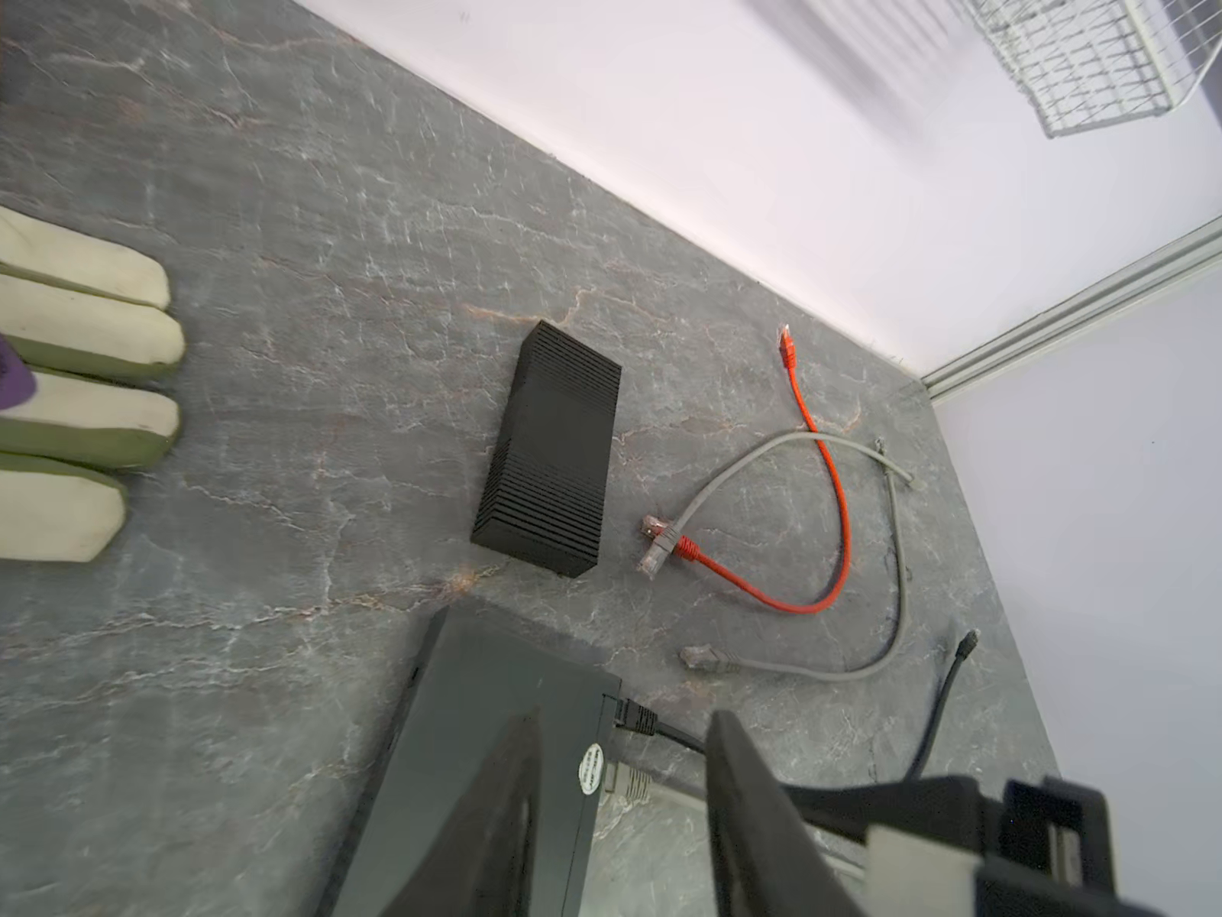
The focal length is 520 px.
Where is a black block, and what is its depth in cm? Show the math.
Location: (554, 453)
Edges: (530, 562), (587, 346)
Span in pixels = √((587 - 530)² + (562 - 346)²) = 223 px
Real span ≈ 14.1 cm
Depth = focal length × real span / span in pixels = 520 × 14.1 / 223 = 32.9 cm
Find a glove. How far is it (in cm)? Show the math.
Location: (31, 341)
Edges: (28, 217), (28, 559)
Span in pixels = 559 - 217 = 342 px
Real span ≈ 13.6 cm
Depth = focal length × real span / span in pixels = 520 × 13.6 / 342 = 20.7 cm
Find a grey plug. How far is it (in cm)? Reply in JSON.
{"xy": [627, 782], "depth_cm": 27.7}
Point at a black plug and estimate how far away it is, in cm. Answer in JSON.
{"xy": [637, 717], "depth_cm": 28.0}
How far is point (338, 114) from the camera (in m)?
0.342
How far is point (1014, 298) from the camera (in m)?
0.694
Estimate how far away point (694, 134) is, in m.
0.480
